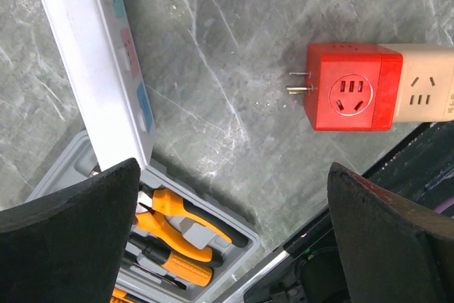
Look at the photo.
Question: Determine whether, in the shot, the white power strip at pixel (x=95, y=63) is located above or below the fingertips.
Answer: above

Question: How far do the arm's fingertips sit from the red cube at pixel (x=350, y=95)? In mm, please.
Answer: 120 millimeters

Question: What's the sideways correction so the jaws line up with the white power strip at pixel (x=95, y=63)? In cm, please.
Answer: 8.1 centimeters to the left

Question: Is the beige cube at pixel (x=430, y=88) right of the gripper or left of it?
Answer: right

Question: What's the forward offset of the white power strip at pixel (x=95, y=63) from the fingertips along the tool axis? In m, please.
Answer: 0.061 meters

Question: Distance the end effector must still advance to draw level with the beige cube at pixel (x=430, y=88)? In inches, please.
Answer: 3.7 inches

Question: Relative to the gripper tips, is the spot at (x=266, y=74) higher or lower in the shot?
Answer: higher

